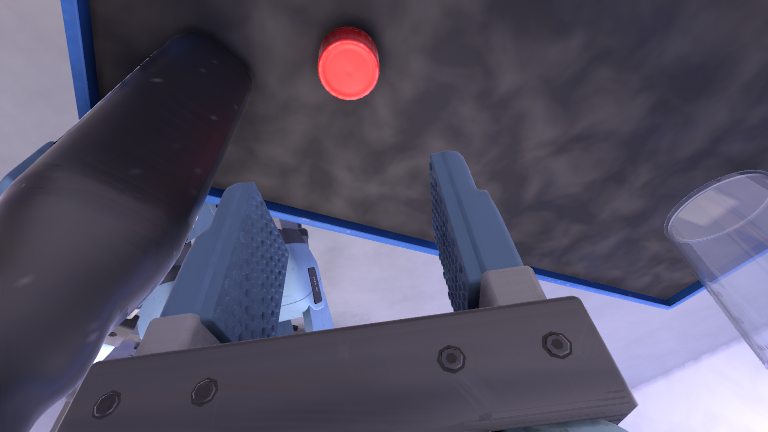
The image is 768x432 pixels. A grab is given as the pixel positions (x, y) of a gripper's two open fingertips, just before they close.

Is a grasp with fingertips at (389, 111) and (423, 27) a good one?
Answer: No

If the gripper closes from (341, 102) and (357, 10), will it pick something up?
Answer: Yes

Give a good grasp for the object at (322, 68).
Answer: [[301, 58], [394, 62]]

